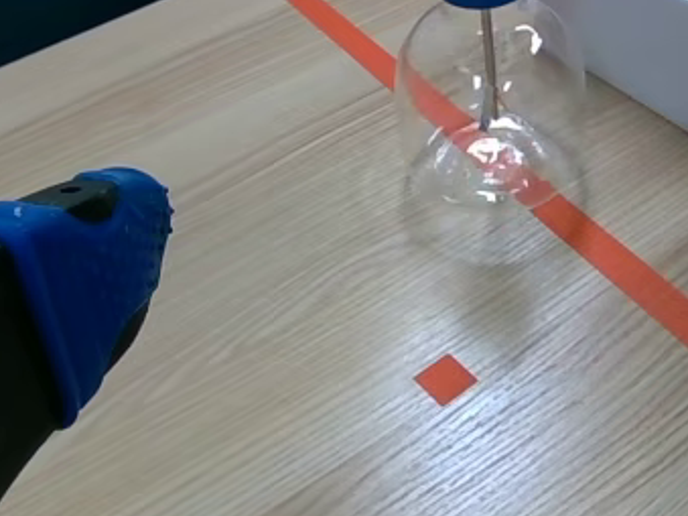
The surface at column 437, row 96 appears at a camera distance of 14.2 inches.
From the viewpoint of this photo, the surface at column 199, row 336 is 14.9 inches away.
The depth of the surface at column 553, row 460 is 12.2 inches.
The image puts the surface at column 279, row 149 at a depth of 18.0 inches.
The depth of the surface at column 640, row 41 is 15.9 inches.
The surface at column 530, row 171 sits 15.0 inches from the camera.
